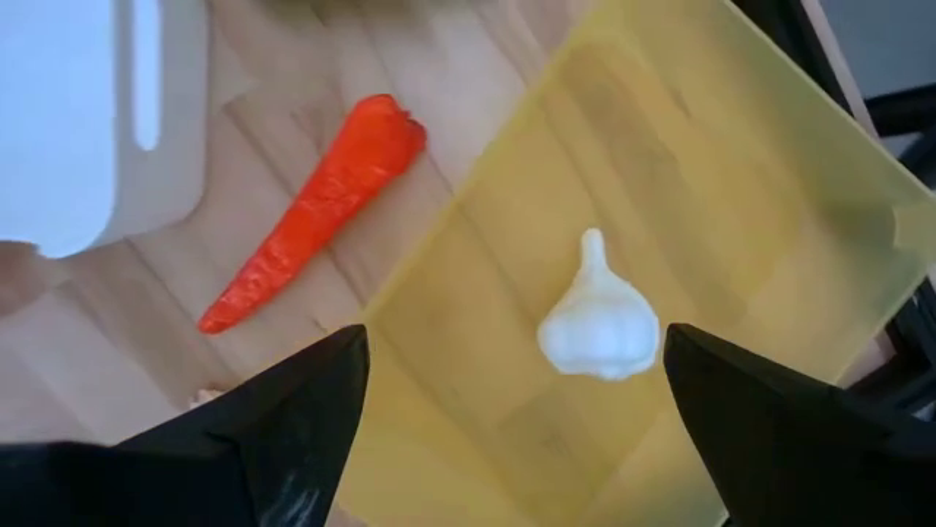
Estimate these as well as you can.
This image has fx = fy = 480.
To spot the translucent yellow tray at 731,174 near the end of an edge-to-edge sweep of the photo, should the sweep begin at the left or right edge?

left

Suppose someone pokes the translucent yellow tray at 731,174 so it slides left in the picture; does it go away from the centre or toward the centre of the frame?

toward the centre

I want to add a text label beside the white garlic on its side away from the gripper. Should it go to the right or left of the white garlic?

right

